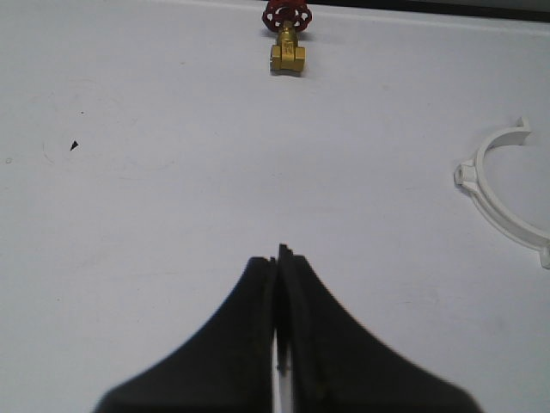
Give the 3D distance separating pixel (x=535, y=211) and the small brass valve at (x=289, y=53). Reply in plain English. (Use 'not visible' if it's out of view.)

Around 0.273 meters, point to point.

